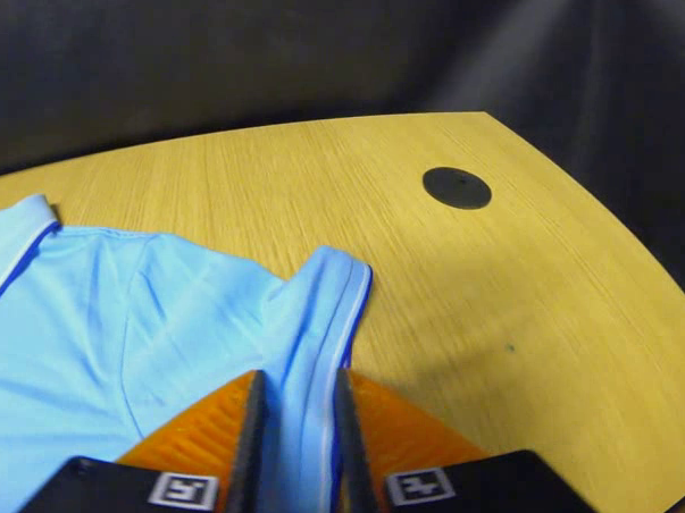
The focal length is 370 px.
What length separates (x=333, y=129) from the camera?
303mm

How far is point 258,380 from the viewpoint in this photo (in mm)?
134

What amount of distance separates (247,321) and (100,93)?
0.255 metres

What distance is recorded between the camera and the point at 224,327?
0.165 metres

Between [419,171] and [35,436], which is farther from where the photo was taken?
[419,171]

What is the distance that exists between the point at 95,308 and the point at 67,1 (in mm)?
262

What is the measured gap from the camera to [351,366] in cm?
16.2

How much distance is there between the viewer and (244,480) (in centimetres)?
7.1

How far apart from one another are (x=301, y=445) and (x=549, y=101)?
1.912 feet

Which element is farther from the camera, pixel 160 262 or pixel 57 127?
pixel 57 127

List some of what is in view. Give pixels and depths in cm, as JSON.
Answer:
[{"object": "light blue polo shirt", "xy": [48, 343], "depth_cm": 14.0}, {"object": "round black cap", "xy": [457, 187], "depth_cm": 26.0}, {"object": "black cloth wall", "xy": [277, 1], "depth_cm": 22.2}]

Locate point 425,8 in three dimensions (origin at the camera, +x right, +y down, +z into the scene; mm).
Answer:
(92, -271, 271)

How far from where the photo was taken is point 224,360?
0.155 meters

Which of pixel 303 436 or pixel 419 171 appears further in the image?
pixel 419 171

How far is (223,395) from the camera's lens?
11.9cm

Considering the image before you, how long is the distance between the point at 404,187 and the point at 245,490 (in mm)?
230

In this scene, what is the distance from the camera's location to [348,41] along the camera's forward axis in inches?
10.93

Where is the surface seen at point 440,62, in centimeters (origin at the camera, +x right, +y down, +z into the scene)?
(11.7, -24.0, 34.1)
